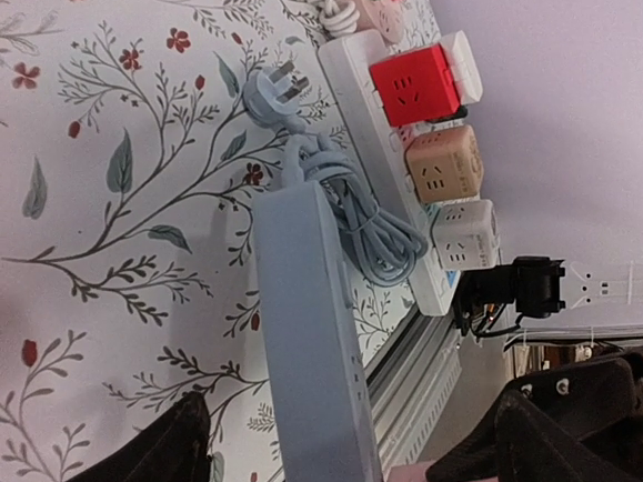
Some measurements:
Q1. If the gripper slid straight sideways into the red cube @ [413, 80], which side of the red cube @ [413, 80], as the camera sees it, would not take the hit, left or right? Return JSON.
A1. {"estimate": "right"}

Q2. Measured horizontally, which side edge of the photo is a longer distance from the tan cube @ [442, 158]: left or right? Return JSON.
A2. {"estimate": "left"}

Q3. If you slide a sheet of paper down over the printed photo from its top edge, which of the red cube @ [413, 80] or the tan cube @ [442, 158] gets hidden first? Return JSON.
A3. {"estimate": "the red cube"}

